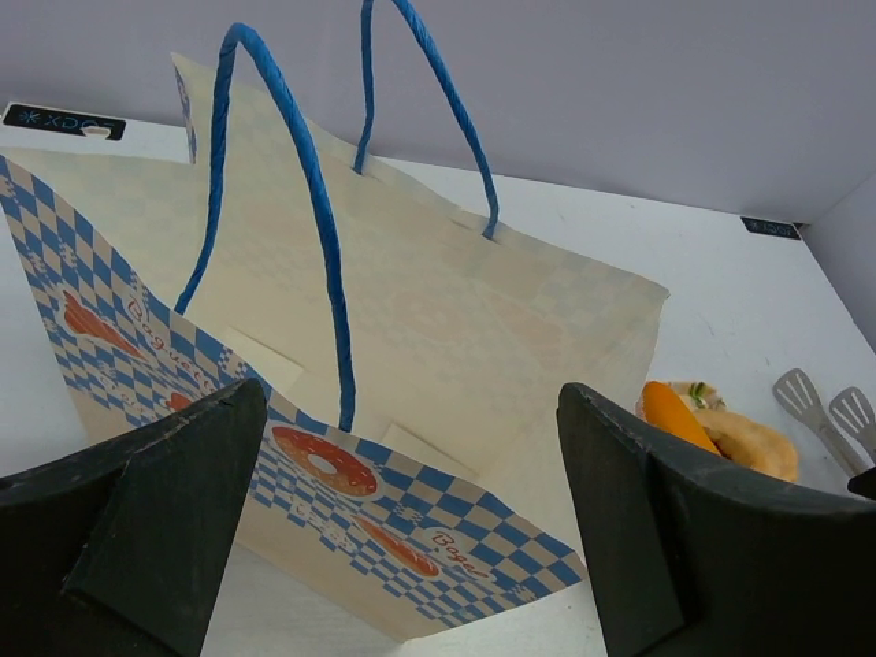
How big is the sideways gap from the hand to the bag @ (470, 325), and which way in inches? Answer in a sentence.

In the left-right direction, the bag @ (470, 325) is displaced from the claw by 1.2 inches to the right.

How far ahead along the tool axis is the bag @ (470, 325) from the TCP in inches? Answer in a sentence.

For the fingertips to be even with the bag @ (470, 325), the arm must advance 5.3 inches.

